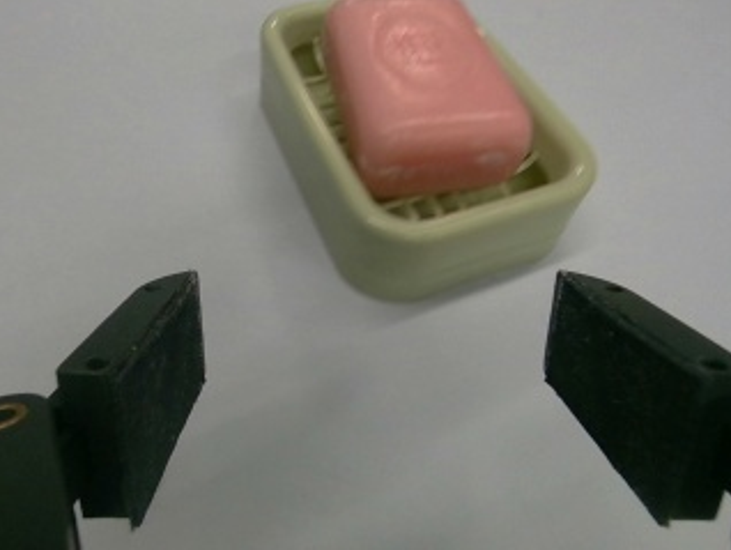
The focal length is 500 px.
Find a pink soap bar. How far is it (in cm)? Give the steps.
Pixel: (431, 107)
Opposite edges: (341, 112), (501, 67)
Apparent size = √((501 - 341)² + (112 - 67)²) = 166 px
Real size ≈ 5.1 cm
Distance = focal length × real size / apparent size = 500 × 5.1 / 166 = 15.4 cm
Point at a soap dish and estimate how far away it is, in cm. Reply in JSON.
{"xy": [412, 245], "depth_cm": 14.1}
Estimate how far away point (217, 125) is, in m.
0.203
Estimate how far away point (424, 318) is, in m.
0.159
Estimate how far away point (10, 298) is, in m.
0.157
